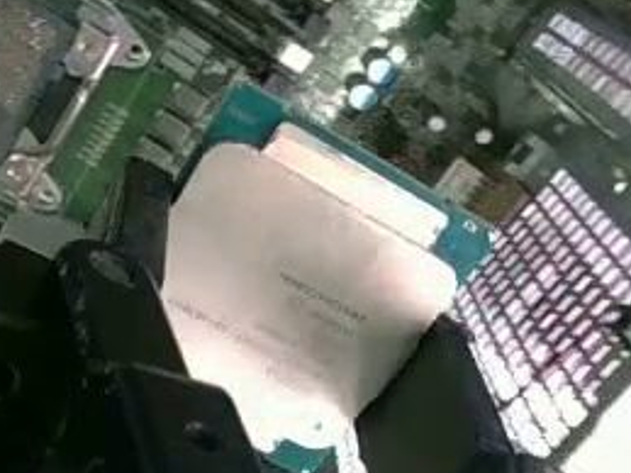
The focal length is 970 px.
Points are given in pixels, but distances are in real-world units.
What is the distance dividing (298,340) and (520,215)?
6.27 inches

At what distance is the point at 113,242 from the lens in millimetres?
126

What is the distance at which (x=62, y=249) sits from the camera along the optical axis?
0.370ft

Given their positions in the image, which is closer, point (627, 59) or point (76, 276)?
point (76, 276)

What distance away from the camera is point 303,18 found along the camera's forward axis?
28.4cm

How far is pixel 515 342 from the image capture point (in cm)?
25.3

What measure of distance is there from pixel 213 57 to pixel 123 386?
0.751ft

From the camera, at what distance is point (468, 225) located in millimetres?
143

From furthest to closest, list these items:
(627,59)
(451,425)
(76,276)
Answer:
1. (627,59)
2. (451,425)
3. (76,276)

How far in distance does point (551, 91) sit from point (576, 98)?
0.017 meters

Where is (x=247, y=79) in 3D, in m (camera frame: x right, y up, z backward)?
(-0.022, 0.048, -0.302)

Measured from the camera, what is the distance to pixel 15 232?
0.388 ft

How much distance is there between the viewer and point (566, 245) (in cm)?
26.0

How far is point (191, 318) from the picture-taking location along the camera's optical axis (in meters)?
0.142

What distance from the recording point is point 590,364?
218mm

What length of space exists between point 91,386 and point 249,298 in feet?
0.175

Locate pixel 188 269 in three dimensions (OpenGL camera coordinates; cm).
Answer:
(-1.8, -0.5, -13.9)

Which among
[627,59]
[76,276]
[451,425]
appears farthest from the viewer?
[627,59]

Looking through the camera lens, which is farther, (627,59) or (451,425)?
(627,59)

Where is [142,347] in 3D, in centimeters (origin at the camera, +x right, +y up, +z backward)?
(-1.8, -1.1, -9.7)

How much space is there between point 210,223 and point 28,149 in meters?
0.189

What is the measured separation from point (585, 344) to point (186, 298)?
11.8 cm
